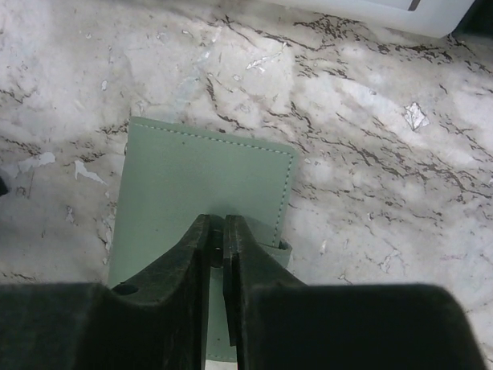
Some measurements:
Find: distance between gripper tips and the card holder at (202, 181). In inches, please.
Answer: 0.8 in
